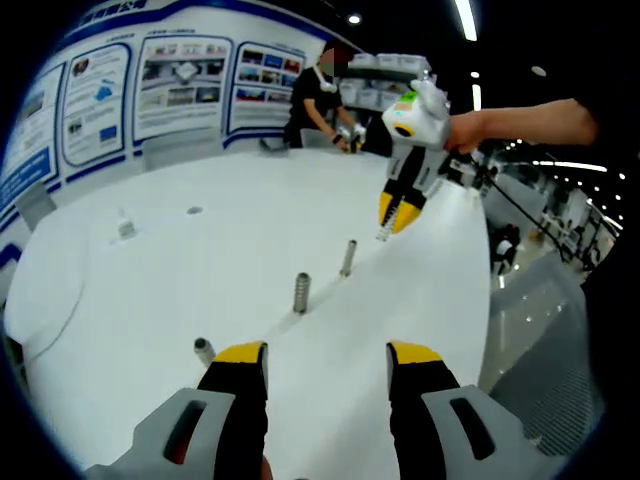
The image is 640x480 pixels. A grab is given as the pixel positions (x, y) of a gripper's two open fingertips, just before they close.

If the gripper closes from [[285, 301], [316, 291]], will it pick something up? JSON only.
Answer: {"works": true}

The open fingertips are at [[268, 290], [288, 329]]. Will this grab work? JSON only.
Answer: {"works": false, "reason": "misses"}

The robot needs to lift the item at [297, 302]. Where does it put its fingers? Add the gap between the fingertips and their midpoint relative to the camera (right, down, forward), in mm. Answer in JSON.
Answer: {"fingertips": [[275, 295], [327, 296]], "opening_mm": 59, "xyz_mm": [-24, 58, 232]}

